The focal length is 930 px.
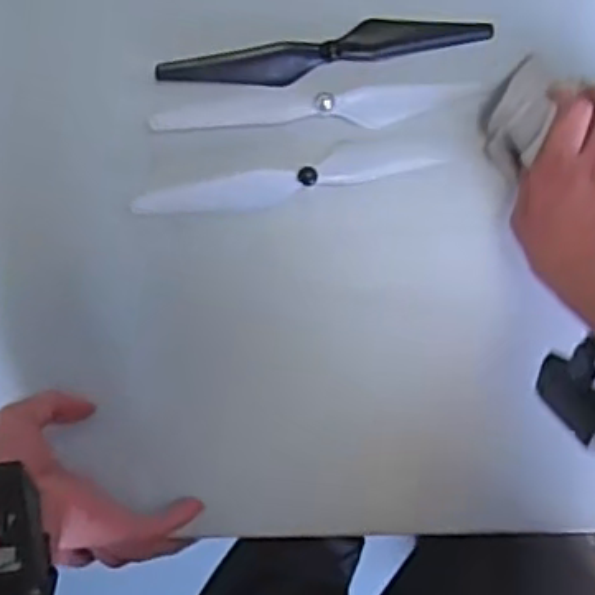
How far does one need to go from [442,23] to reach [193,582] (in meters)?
0.64

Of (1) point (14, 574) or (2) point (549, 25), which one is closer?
(1) point (14, 574)

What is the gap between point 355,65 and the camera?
2.071 feet

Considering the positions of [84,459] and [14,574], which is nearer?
[14,574]

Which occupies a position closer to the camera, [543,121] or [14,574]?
[14,574]

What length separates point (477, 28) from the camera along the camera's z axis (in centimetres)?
64.6

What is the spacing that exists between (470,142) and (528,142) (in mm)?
51

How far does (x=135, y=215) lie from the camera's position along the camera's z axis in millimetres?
620

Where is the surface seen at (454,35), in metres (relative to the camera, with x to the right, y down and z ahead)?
(0.112, -0.188, 0.646)

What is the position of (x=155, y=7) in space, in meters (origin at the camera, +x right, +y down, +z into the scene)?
(-0.095, -0.196, 0.616)

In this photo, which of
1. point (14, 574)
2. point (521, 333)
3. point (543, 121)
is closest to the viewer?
point (14, 574)

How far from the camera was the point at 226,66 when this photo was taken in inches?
24.63

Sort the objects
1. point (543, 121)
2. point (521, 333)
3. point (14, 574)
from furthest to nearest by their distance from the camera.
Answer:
point (521, 333) > point (543, 121) > point (14, 574)

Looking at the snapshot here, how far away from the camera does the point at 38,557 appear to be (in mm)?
466

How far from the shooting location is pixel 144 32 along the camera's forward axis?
616 millimetres

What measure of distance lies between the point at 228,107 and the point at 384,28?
0.13m

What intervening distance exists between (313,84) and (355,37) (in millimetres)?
50

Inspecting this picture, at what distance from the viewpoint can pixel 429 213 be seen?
0.65 meters

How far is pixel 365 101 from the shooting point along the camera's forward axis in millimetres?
635

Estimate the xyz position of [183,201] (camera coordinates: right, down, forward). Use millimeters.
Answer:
(-75, -65, 621)

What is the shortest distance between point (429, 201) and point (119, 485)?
290 millimetres

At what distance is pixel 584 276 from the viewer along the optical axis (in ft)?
1.85

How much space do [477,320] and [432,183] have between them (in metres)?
0.10
